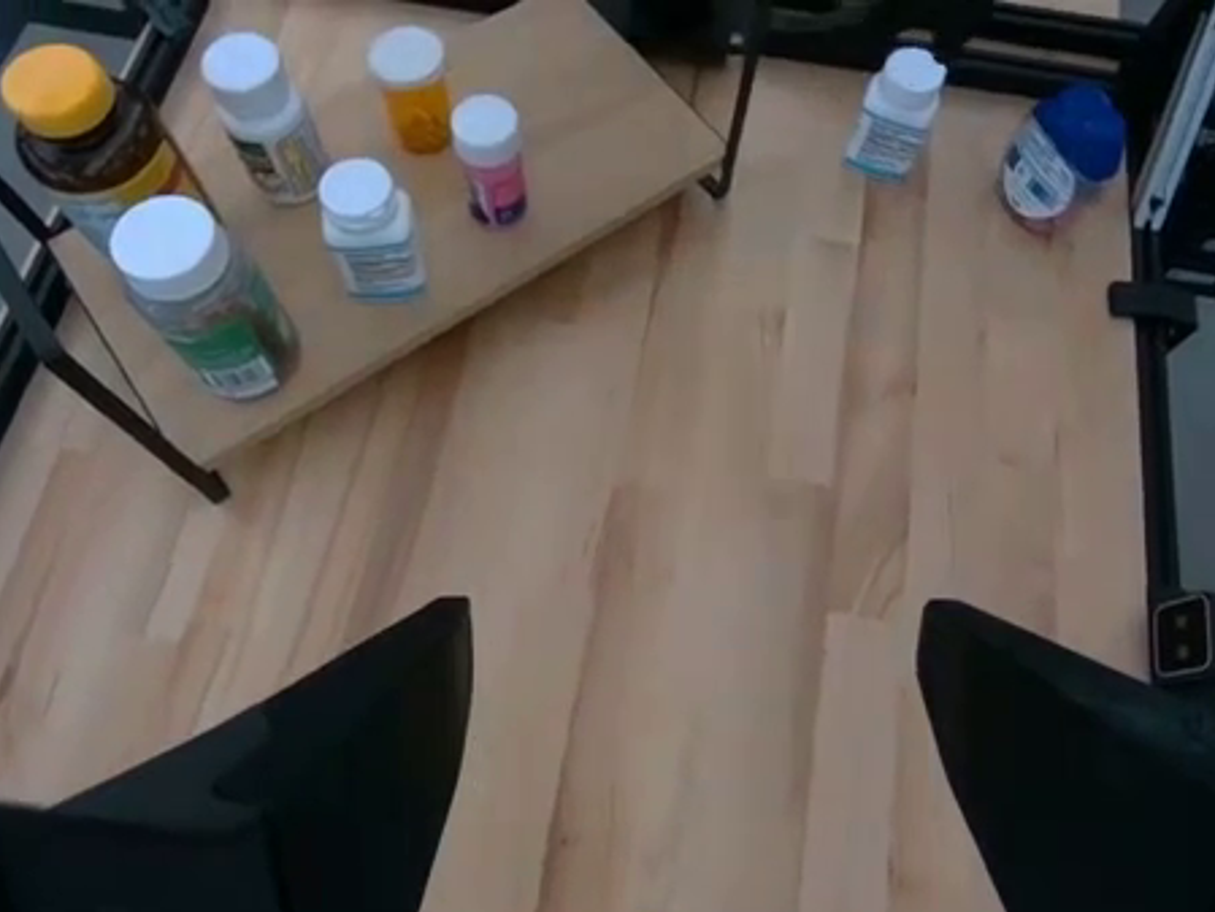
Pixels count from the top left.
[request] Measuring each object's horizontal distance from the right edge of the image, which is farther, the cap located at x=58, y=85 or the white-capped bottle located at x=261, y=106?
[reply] the cap
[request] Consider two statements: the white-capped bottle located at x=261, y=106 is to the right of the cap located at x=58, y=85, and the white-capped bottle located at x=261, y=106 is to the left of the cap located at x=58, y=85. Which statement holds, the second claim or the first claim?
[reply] the first claim
